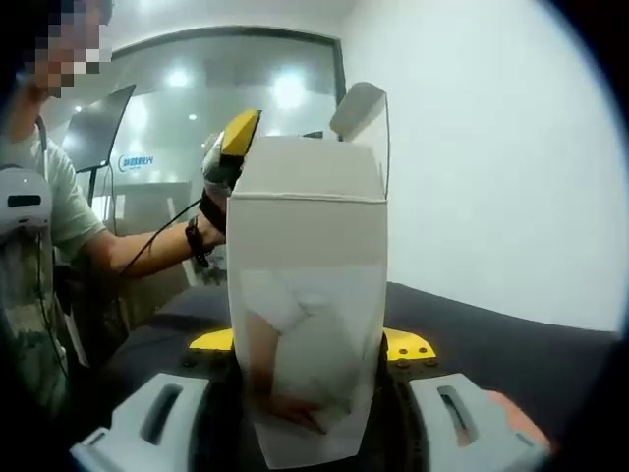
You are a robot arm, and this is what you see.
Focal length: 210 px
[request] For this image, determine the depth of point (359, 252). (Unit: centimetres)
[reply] 7.8
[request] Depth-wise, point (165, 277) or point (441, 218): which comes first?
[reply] point (441, 218)
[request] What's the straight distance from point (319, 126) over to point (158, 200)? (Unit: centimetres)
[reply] 88.7
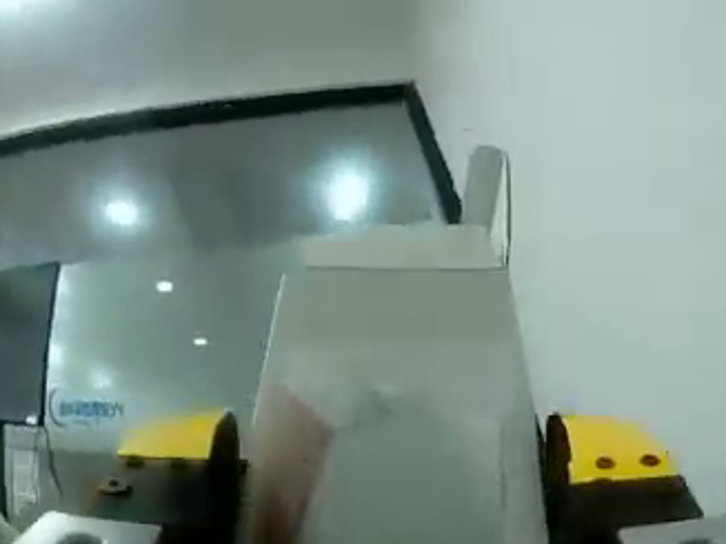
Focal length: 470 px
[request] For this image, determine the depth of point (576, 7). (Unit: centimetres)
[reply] 65.2
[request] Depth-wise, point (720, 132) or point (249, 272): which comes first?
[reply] point (720, 132)
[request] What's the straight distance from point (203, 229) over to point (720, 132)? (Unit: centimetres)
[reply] 126.8
